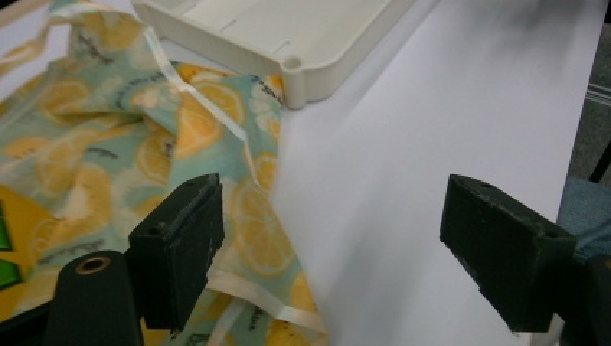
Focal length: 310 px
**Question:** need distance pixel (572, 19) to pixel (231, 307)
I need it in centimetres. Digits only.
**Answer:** 37.1

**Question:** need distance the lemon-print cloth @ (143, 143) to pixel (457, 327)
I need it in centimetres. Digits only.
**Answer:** 19.3

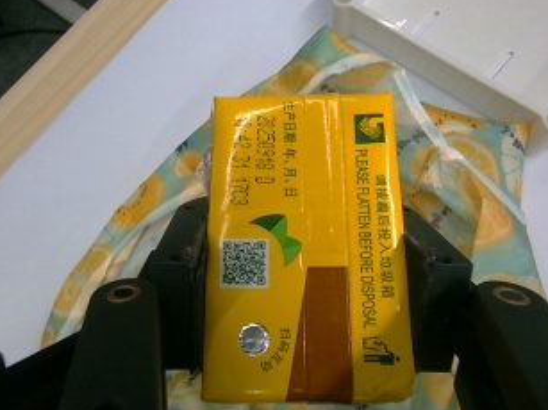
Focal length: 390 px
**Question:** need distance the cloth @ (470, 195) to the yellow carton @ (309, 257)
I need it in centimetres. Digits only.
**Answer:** 16.0

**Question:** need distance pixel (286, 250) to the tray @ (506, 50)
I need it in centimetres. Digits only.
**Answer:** 29.4

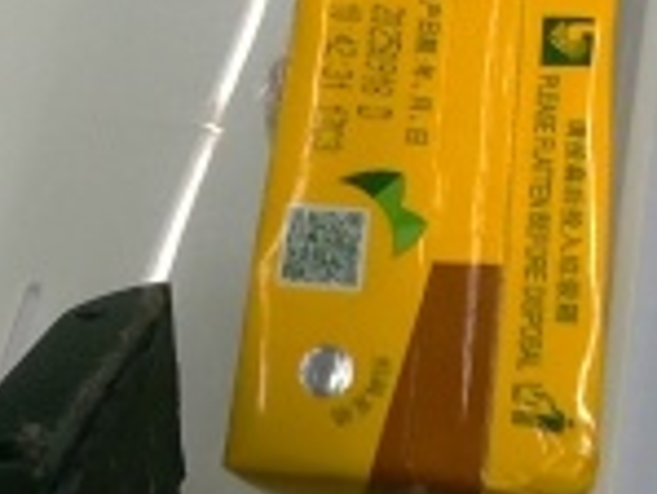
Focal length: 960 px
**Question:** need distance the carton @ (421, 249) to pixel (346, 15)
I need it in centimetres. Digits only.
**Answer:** 3.3

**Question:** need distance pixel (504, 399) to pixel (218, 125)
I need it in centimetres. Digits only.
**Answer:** 15.6

